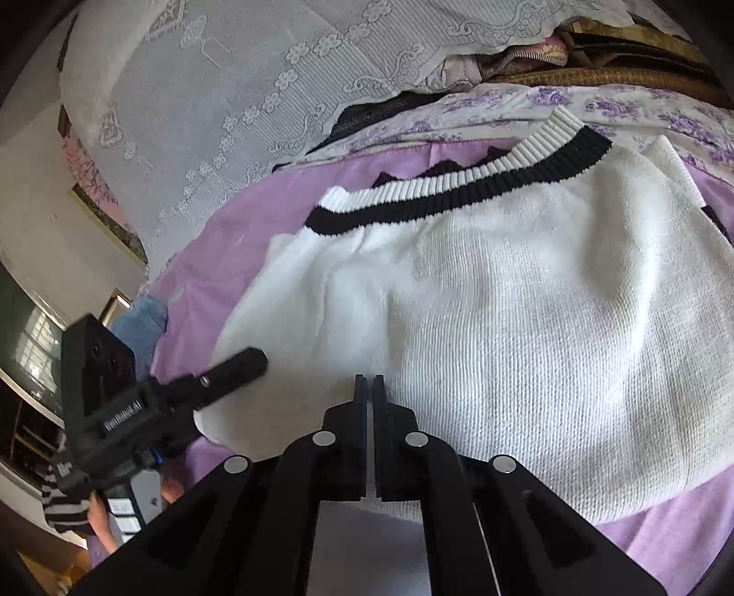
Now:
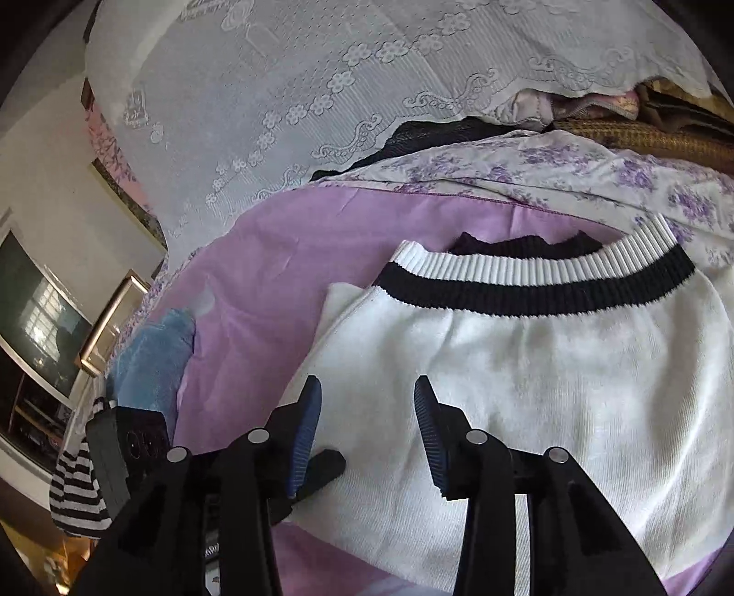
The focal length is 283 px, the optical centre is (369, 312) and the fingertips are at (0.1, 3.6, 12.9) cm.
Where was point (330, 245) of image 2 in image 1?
[277, 215]
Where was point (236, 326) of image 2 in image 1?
[195, 294]
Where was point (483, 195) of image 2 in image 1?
[405, 145]
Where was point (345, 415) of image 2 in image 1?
[267, 328]
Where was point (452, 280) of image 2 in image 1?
[367, 207]
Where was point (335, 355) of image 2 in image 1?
[265, 287]
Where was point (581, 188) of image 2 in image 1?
[494, 116]
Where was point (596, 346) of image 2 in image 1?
[500, 219]
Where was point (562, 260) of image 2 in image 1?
[469, 168]
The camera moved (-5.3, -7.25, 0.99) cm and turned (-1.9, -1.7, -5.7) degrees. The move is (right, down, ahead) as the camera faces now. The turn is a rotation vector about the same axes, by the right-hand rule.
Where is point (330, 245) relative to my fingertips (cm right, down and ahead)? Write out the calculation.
Same point in image 1: (277, 215)
Lens distortion: too large to triangulate
Depth by eye ~ 34.4 cm
Right of the camera ~ -4.8 cm
Down from the camera ~ -8.3 cm
Offset = (right, down, depth) - fingertips = (-4.8, -8.3, 34.4) - (0.1, 3.6, 12.9) = (-4.9, -11.9, 21.5) cm
Between the fingers? no
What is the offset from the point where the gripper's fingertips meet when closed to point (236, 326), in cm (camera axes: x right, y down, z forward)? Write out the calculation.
Same point in image 1: (195, 294)
Lens distortion: too large to triangulate
Depth by eye ~ 31.3 cm
Right of the camera ~ -16.0 cm
Down from the camera ~ 1.7 cm
Offset = (right, down, depth) - fingertips = (-16.0, 1.7, 31.3) - (0.1, 3.6, 12.9) = (-16.1, -1.9, 18.4) cm
Between the fingers? no
